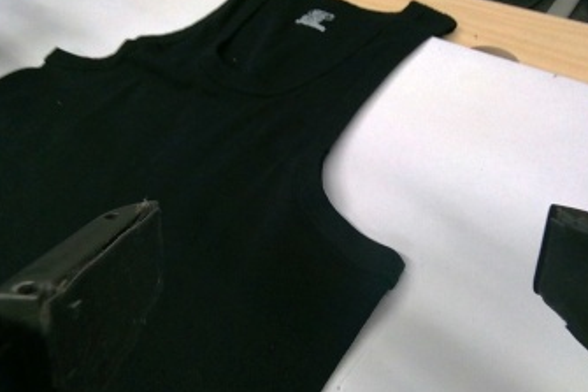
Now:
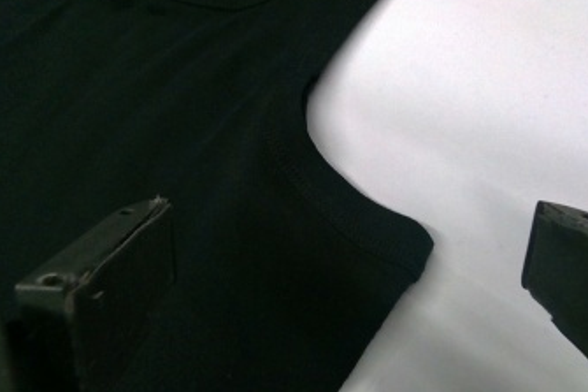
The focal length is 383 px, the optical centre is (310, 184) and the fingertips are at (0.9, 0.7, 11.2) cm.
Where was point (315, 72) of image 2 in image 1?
[327, 146]
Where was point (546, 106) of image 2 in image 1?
[483, 176]
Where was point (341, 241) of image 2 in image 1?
[344, 262]
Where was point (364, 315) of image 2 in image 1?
[355, 313]
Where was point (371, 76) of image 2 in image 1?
[365, 150]
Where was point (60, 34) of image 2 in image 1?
[134, 106]
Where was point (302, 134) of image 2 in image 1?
[320, 190]
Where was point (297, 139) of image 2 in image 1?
[316, 194]
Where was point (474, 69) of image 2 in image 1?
[436, 148]
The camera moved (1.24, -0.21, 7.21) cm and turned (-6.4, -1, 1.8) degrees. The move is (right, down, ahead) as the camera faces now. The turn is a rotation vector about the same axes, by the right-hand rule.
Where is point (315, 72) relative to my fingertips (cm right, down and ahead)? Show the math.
Same point in image 1: (327, 146)
Lens distortion: small
With the camera's turn undone = (327, 146) rotated by (6.4, 1, -1.8) degrees = (332, 101)
Shift in y = 101 - 72 = 29 px
Pixels from centre = 101 - 184 = -83 px
Depth = (focal length · move down - pixels from centre · move ahead) / shift = (383 · (-0.21) - (-83) · 7.21) / 29 = (-80.43 - (-598.43)) / 29 = 518 / 29 = 17.9 cm
Right of the camera = (x - centre x) · depth / focal length = (315 - 310) · 17.9 / 383 = 0.2 cm
Down from the camera = (y - centre y) · depth / focal length = (72 - 184) · 17.9 / 383 = -5.2 cm
From the fingertips = (right, down, depth) - fingertips = (0.2, -5.2, 17.9) - (0.9, 0.7, 11.2) = (-0.7, -5.9, 6.7) cm
Would closing now pinch that exact spot? no
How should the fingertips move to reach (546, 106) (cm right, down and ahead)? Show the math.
Same point in image 1: (483, 176)
Lens distortion: small
With the camera's turn undone = (483, 176) rotated by (6.4, 1, -1.8) degrees = (492, 127)
Shift in x = 492 - 546 = -54 px
Pixels from centre = 492 - 310 = 182 px
Depth = (focal length · move right - pixels from centre · move ahead) / shift = (383 · 1.24 - 182 · 7.21) / (-54) = (474.92 - 1312.22) / (-54) = -837.3 / (-54) = 15.5 cm
Right of the camera ≈ 9.7 cm
Down from the camera ≈ -3.2 cm
From the fingertips = (right, down, depth) - fingertips = (9.7, -3.2, 15.5) - (0.9, 0.7, 11.2) = (8.8, -3.9, 4.3) cm
Would closing now pinch that exact spot? no
